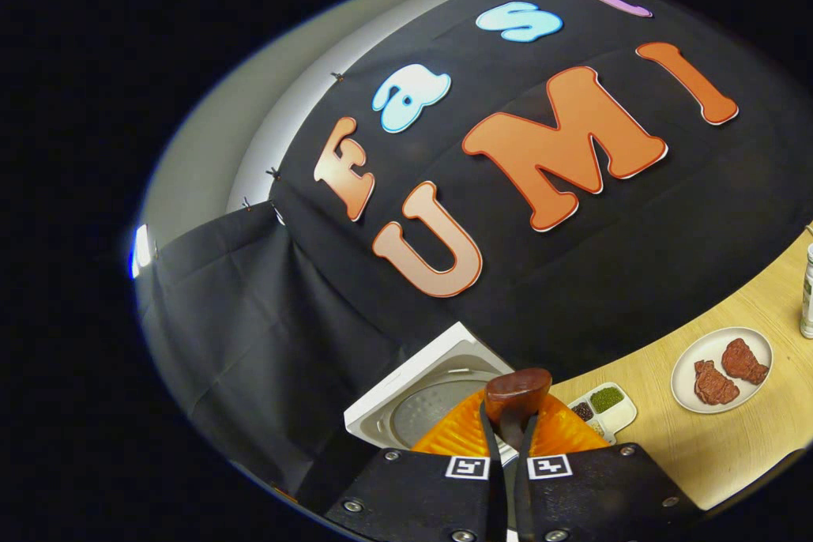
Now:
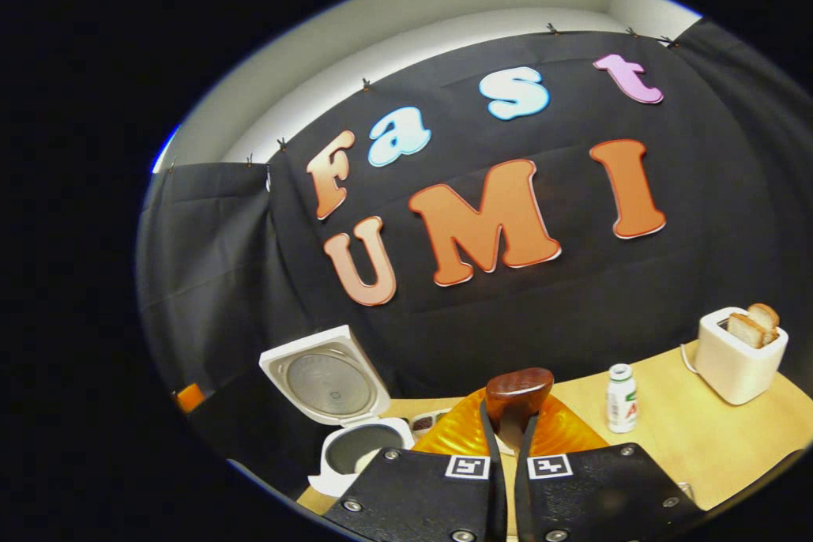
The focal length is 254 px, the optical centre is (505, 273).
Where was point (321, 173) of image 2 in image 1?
[334, 172]
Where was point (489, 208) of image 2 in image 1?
[567, 120]
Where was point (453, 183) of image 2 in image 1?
[509, 109]
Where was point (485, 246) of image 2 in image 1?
[582, 164]
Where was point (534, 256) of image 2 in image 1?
[642, 159]
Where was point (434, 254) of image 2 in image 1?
[521, 194]
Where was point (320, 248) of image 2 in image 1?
[368, 253]
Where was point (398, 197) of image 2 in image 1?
[445, 149]
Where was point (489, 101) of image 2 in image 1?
[499, 32]
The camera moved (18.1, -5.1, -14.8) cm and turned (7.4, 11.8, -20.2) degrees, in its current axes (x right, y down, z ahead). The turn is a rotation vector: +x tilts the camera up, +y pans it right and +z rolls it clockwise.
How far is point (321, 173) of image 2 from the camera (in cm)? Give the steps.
Same point in image 1: (334, 172)
Lens distortion: too large to triangulate
Depth ≈ 70.2 cm
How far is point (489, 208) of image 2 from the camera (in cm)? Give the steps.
Same point in image 1: (567, 120)
Lens distortion: too large to triangulate
Depth ≈ 64.8 cm
